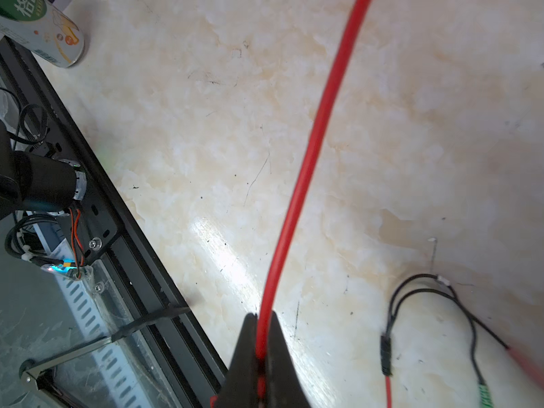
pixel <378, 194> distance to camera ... 234 mm
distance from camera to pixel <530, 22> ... 222 mm
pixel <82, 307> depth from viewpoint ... 281 mm
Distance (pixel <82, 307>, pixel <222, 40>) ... 362 mm
